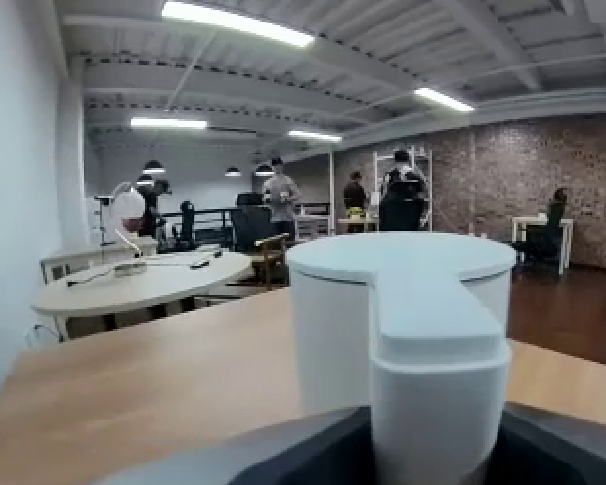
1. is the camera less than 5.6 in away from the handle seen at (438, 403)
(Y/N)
Y
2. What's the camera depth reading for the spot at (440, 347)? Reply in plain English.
The range from the camera to the spot at (440, 347) is 2.5 in.
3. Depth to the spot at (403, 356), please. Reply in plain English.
From where the picture was taken, the spot at (403, 356) is about 2.6 in away.
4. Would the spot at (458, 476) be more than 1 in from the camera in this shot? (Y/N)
Y
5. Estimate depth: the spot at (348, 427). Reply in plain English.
Measured from the camera, the spot at (348, 427) is 3.1 in away.
